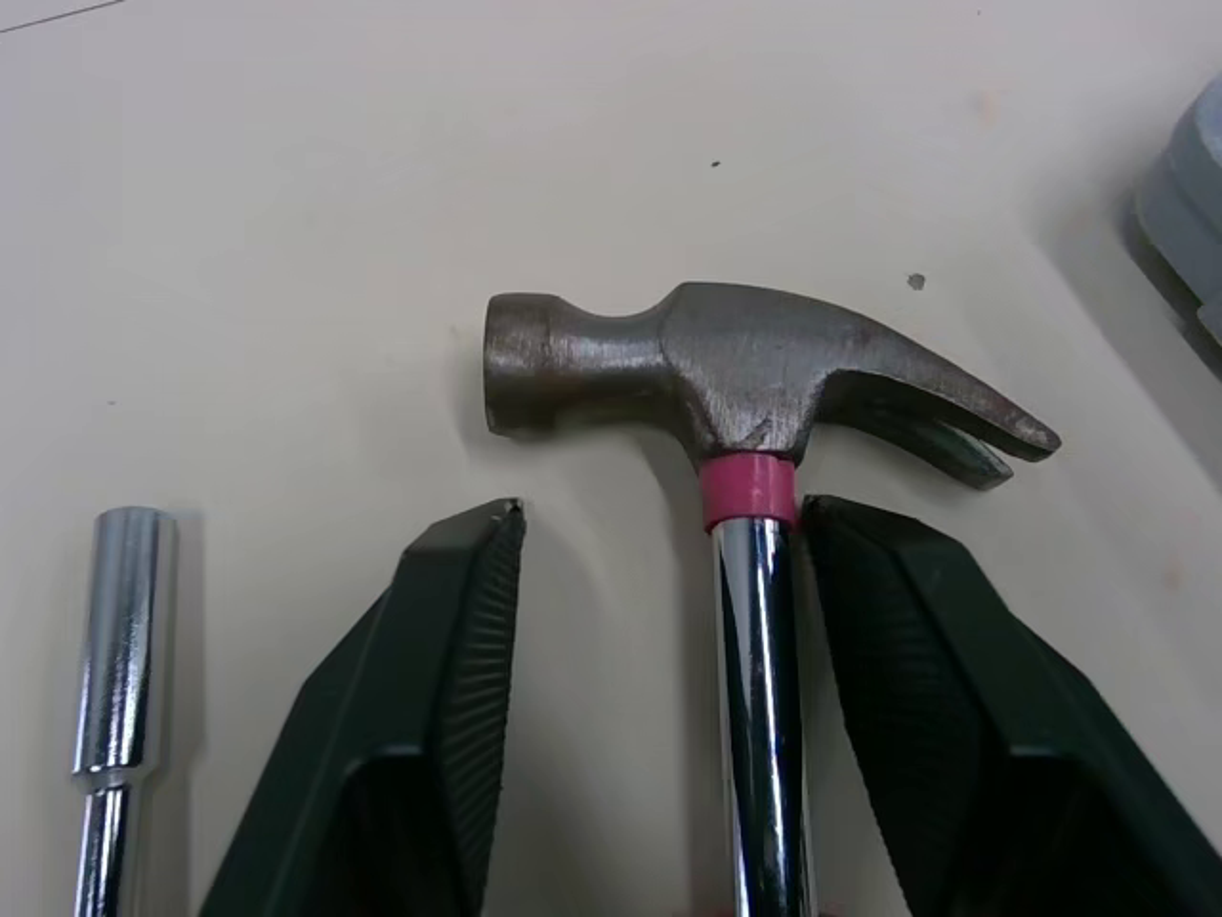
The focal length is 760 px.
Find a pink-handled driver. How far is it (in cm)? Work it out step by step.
Location: (119, 633)
Edge pixels: (79, 709), (163, 716)
Span in the image = √((163 - 79)² + (716 - 709)²) = 84 px
Real span ≈ 1.0 cm
Distance from the camera = focal length × real span / span in the image = 760 × 1.0 / 84 = 9.0 cm
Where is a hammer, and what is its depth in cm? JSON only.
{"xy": [753, 373], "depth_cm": 10.0}
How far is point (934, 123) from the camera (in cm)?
13.2
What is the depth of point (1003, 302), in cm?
11.6
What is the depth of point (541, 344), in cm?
10.2
